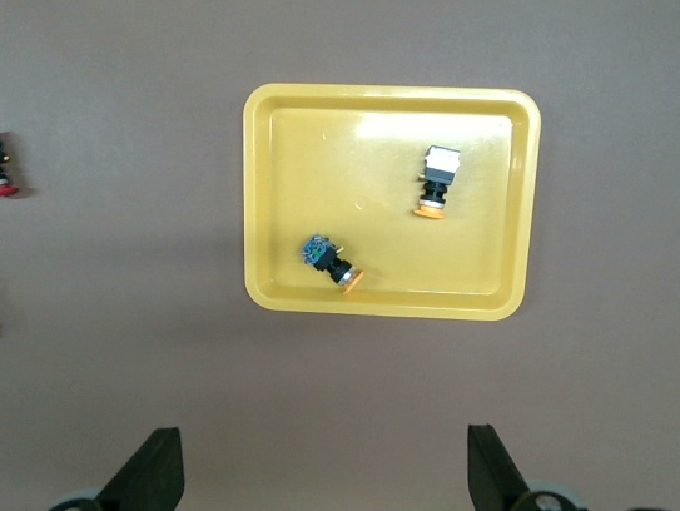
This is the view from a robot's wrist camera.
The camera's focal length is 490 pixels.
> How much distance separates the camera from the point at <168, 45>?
around 57.6 centimetres
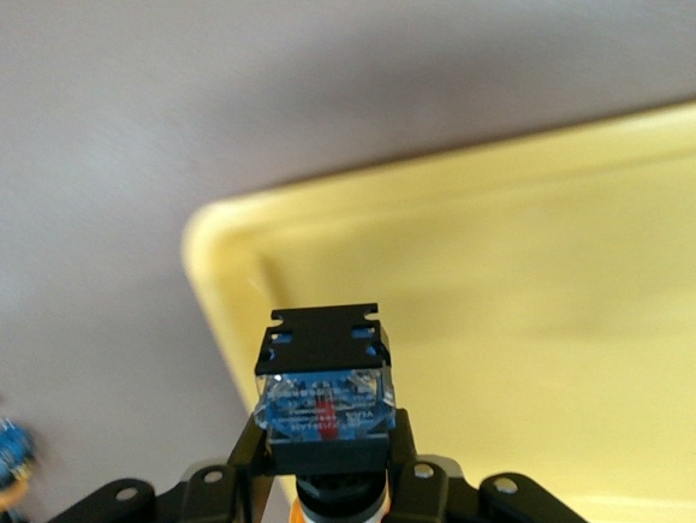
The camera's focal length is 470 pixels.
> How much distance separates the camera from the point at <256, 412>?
around 13.1 centimetres
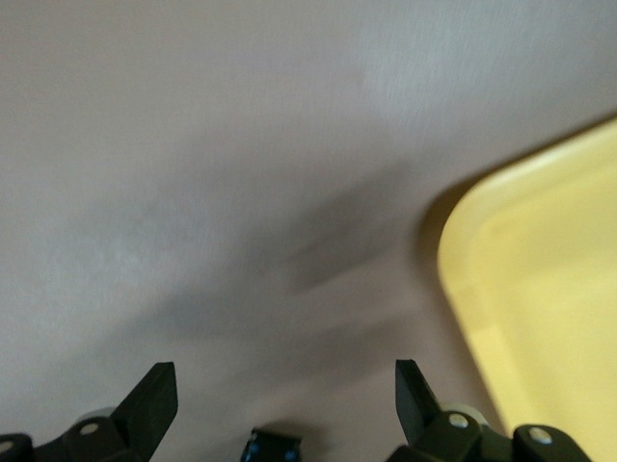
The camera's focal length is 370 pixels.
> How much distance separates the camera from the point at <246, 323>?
around 21.4 centimetres
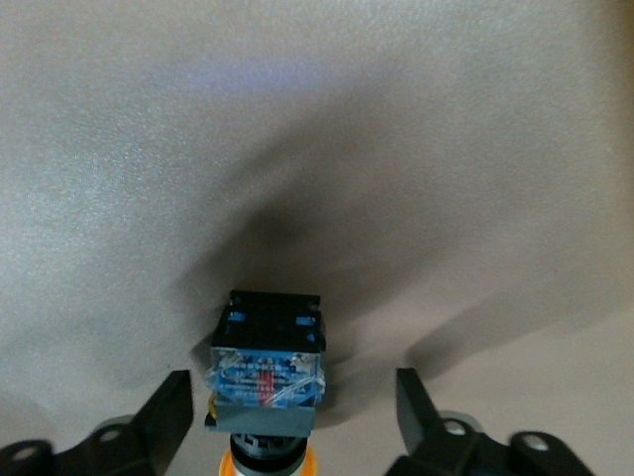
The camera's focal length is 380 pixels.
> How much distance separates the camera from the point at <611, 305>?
around 13.8 centimetres
